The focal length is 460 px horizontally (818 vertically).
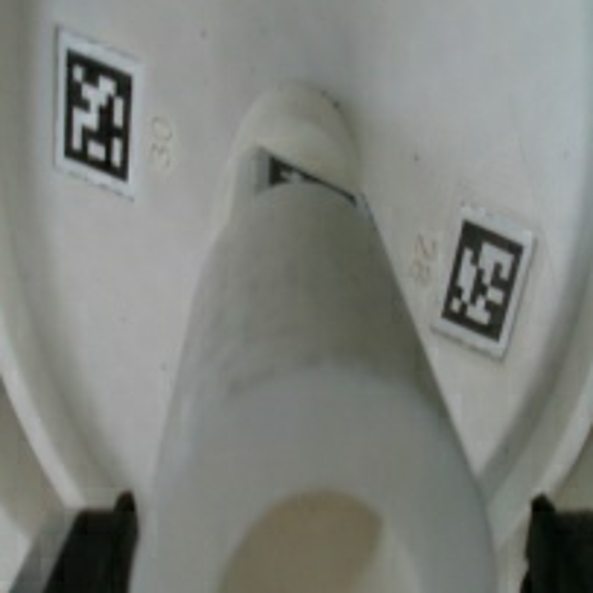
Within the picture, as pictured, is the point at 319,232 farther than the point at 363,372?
Yes

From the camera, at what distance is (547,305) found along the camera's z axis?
5.88 inches

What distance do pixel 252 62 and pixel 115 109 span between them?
43 mm

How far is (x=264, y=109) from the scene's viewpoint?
135 mm

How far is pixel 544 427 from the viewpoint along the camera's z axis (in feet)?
0.504

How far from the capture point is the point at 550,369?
0.153 meters

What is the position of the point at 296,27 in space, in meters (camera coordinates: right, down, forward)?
(0.000, -0.044, 0.134)

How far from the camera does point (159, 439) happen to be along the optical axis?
0.558 ft

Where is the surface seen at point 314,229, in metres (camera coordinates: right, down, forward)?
(0.003, -0.006, 0.068)

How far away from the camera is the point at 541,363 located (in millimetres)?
154

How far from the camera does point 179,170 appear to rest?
14.6cm

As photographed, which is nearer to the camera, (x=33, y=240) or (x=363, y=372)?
(x=363, y=372)

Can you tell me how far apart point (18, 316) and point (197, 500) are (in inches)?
5.26

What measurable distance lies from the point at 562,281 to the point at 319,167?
89 mm

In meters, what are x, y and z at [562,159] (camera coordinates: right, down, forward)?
(0.080, -0.023, 0.139)

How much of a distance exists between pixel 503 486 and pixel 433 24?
0.092m

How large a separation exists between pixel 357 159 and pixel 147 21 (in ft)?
0.217

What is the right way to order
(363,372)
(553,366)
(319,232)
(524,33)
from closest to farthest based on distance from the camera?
(363,372), (319,232), (524,33), (553,366)

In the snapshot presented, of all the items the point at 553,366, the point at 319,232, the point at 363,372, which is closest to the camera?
the point at 363,372

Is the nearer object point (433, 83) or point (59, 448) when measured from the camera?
point (433, 83)

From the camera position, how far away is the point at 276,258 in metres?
0.063

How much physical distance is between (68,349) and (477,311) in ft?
0.459

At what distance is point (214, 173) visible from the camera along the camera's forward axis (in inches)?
5.74
